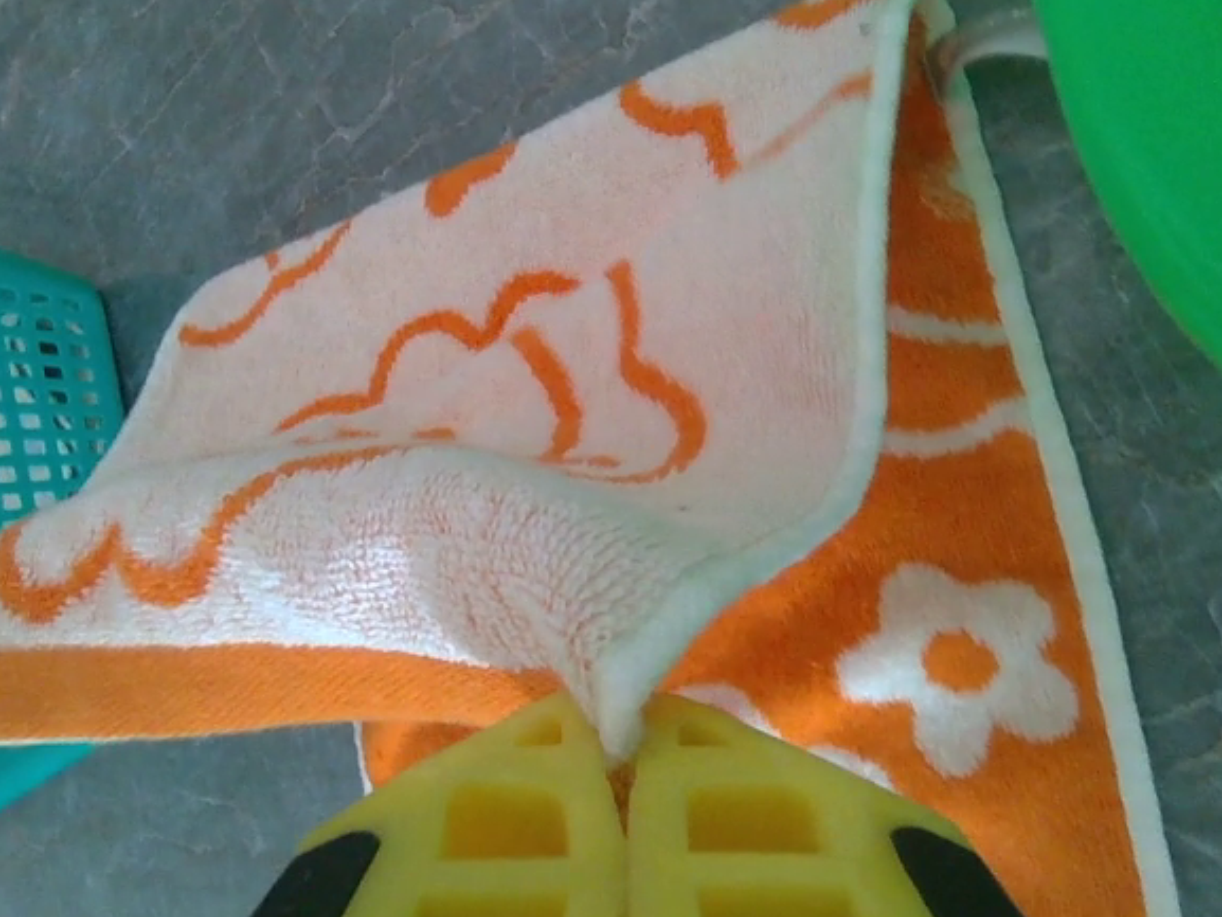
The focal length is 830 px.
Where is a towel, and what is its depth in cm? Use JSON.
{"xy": [666, 399], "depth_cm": 19.8}
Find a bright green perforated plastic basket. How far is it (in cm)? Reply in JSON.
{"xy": [30, 369], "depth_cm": 32.9}
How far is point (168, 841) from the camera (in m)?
0.376
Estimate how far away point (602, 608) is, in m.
0.090
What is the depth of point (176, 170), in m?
0.344
